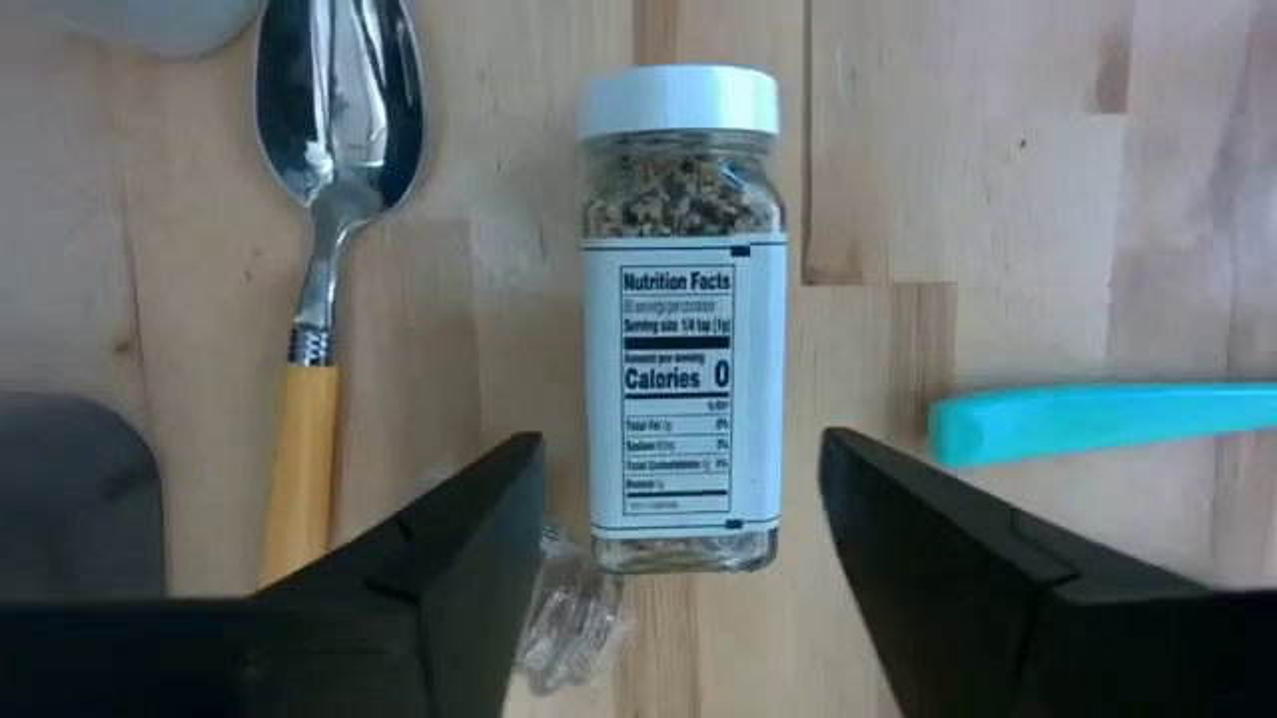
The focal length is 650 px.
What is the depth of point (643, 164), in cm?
13.0
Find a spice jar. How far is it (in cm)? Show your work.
Pixel: (685, 248)
Endpoints: (679, 66), (694, 568)
Size in pixels = sqrt((694 - 679)^2 + (568 - 66)^2) = 502 px
Physical size ≈ 10.2 cm
Depth = focal length * physical size / size in pixels = 650 * 10.2 / 502 = 13.2 cm
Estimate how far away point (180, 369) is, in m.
0.171
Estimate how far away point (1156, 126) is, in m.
0.172
